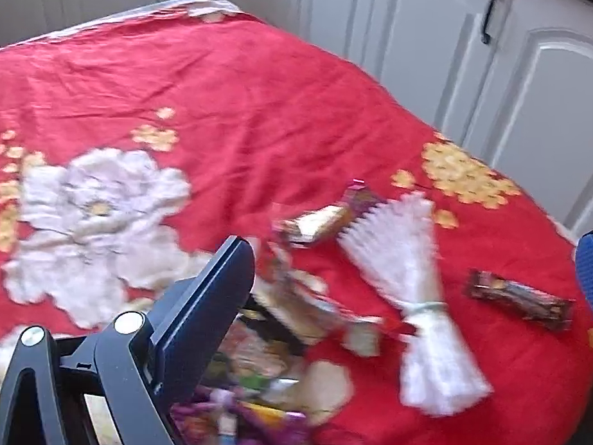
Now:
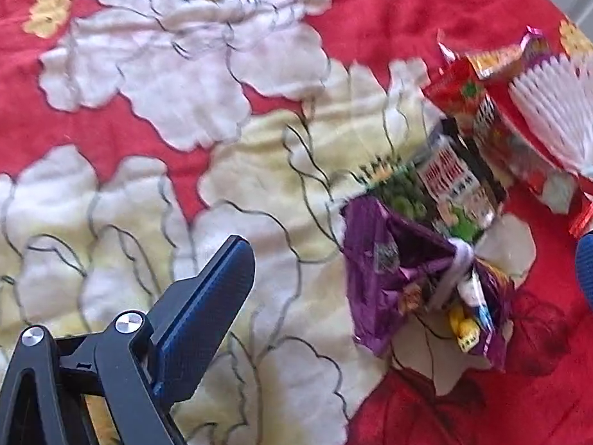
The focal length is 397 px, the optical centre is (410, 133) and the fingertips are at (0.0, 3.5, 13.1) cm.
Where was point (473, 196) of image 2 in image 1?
[263, 354]
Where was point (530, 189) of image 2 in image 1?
[335, 339]
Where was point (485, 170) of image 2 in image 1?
[284, 329]
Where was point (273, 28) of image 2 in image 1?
[140, 233]
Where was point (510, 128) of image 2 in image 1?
[311, 288]
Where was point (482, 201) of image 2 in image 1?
[270, 358]
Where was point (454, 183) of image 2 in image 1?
[243, 346]
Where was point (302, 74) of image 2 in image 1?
[155, 269]
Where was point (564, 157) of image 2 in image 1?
[392, 298]
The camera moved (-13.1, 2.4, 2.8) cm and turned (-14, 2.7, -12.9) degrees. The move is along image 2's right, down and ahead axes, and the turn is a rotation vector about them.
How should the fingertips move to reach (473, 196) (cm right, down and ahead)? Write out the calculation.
In image 1: (263, 354)
Lens distortion: too large to triangulate
Estimated depth: about 16.0 cm
Right of the camera = (x - centre x) * depth / focal length = (473 - 410) * 16.0 / 397 = 2.5 cm
Down from the camera = (y - centre y) * depth / focal length = (196 - 133) * 16.0 / 397 = 2.5 cm
Offset = (right, down, depth) - fingertips = (2.5, 2.5, 16.0) - (0.0, 3.5, 13.1) = (2.5, -1.0, 2.9) cm
If I closed now, would that point be between the fingertips? no
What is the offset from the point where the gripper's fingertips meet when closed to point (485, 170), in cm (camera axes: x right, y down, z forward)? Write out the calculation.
In image 1: (284, 329)
Lens distortion: too large to triangulate
Estimated depth: about 17.3 cm
Right of the camera = (x - centre x) * depth / focal length = (485 - 410) * 17.3 / 397 = 3.3 cm
Down from the camera = (y - centre y) * depth / focal length = (170 - 133) * 17.3 / 397 = 1.6 cm
Offset = (right, down, depth) - fingertips = (3.3, 1.6, 17.3) - (0.0, 3.5, 13.1) = (3.3, -1.9, 4.2) cm
If I closed now, would that point be between the fingertips? no
